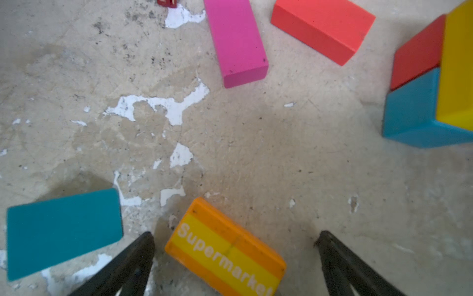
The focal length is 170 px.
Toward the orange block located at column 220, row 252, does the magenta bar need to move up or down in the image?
Down.
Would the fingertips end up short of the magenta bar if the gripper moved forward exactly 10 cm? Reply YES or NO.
NO.
